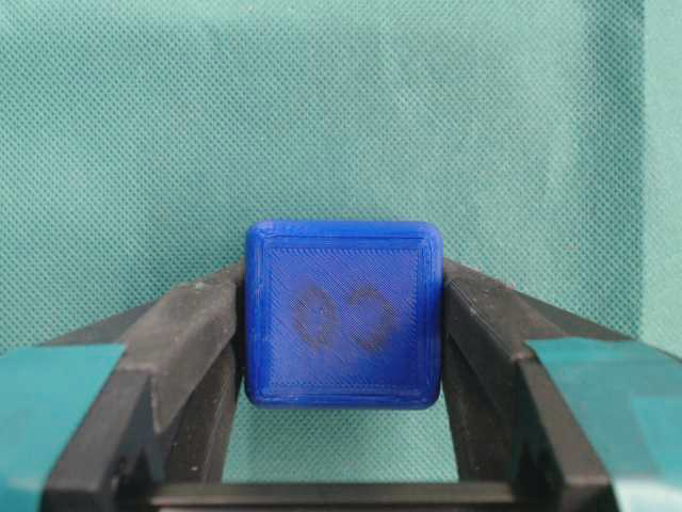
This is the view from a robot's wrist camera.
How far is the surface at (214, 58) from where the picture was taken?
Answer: Approx. 162 mm
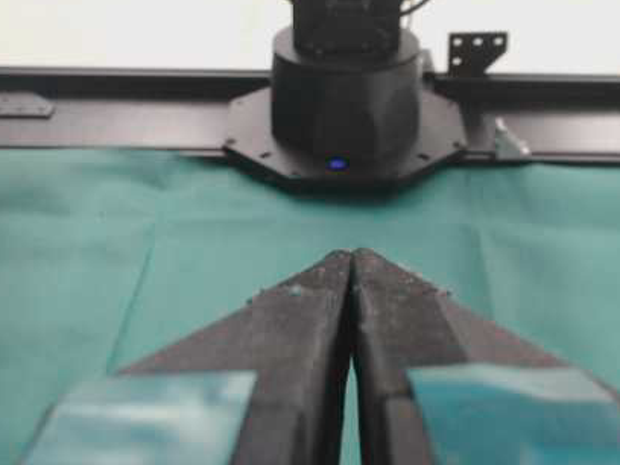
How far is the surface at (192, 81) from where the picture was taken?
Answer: Approx. 929 mm
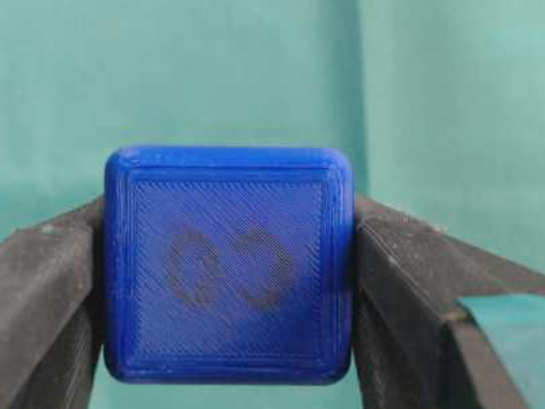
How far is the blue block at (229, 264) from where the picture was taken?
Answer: Approx. 139 mm
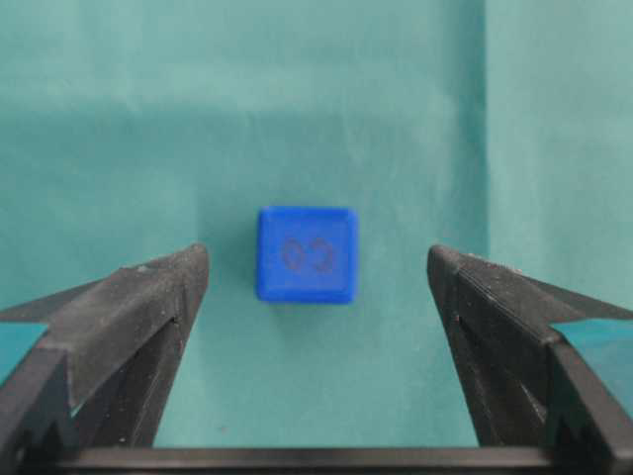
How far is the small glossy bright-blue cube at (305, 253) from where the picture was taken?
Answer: Approx. 245 mm
